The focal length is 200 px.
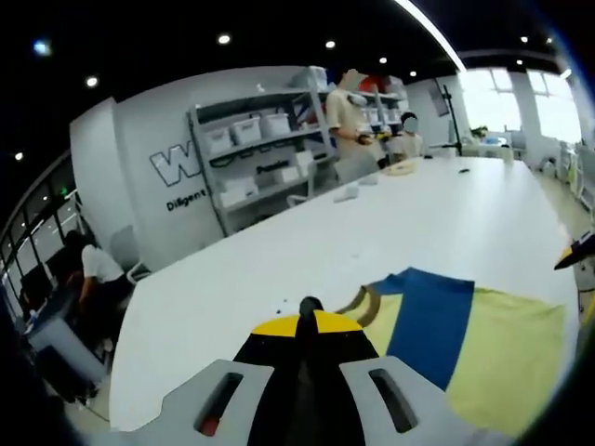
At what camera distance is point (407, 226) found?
0.527 m

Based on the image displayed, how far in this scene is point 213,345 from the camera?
0.977 feet

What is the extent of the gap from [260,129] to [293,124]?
94.2cm

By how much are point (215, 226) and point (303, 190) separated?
4.312 feet

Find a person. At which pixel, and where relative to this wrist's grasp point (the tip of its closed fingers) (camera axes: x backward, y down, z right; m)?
(349, 116), offset (-1.194, -0.854, 0.362)

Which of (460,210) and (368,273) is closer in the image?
(368,273)

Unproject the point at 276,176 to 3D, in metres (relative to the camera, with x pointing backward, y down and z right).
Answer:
(-2.456, -0.590, -0.319)

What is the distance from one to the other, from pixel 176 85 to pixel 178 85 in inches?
1.63

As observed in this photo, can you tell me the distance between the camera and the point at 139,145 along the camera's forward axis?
1.653 m

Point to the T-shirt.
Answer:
[493,344]

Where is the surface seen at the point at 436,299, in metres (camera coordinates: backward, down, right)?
(-0.258, 0.130, 0.228)

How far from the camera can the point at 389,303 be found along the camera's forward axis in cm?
29.6

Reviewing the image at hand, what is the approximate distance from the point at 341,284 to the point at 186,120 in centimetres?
260.8

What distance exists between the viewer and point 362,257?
0.457 m

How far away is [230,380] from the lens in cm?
4.6

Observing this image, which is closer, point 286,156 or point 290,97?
point 290,97

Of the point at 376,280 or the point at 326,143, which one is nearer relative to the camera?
the point at 376,280

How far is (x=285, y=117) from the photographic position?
2.053 metres

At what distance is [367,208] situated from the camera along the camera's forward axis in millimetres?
746
